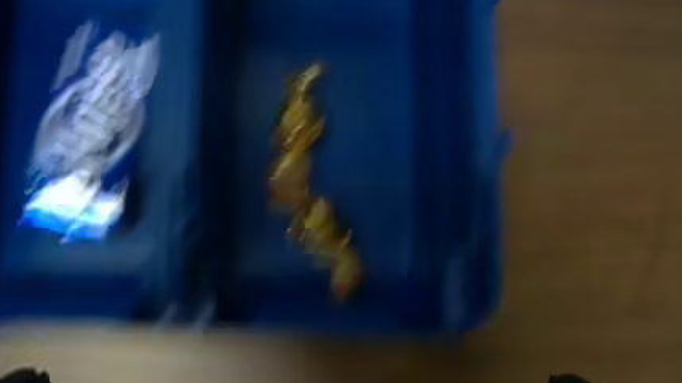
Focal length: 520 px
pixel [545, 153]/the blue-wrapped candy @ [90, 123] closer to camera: the blue-wrapped candy @ [90, 123]
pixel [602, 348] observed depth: 24 centimeters
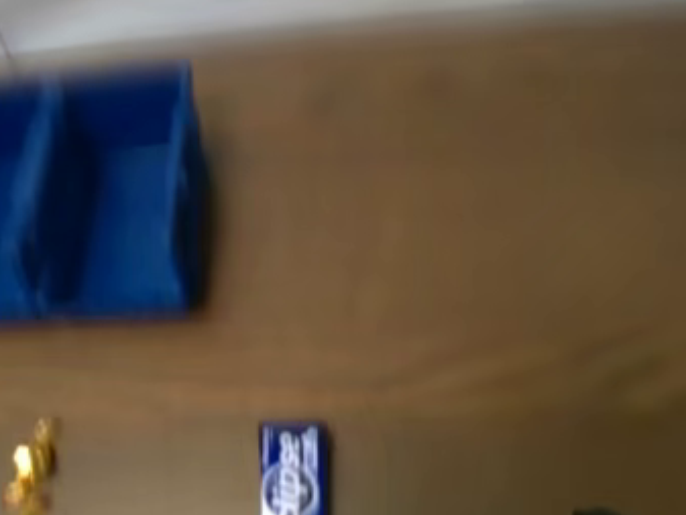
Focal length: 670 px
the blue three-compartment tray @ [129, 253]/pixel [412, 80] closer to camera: the blue three-compartment tray @ [129, 253]
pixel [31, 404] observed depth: 40 centimeters
